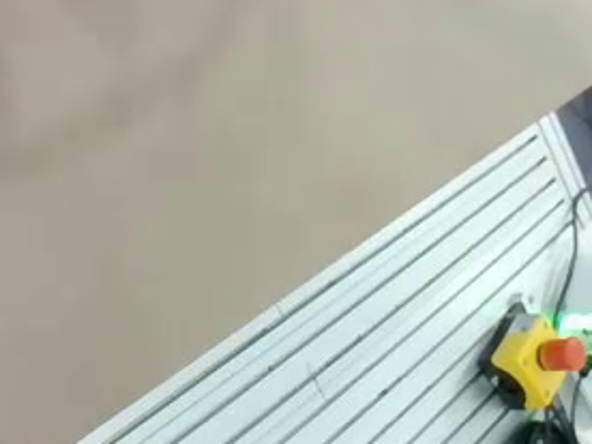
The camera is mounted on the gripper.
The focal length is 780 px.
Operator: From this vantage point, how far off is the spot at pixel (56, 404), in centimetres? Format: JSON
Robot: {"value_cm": 41.4}
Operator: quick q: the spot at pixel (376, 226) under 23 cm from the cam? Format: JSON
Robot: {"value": false}
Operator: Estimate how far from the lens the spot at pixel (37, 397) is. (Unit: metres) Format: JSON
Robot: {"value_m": 0.408}
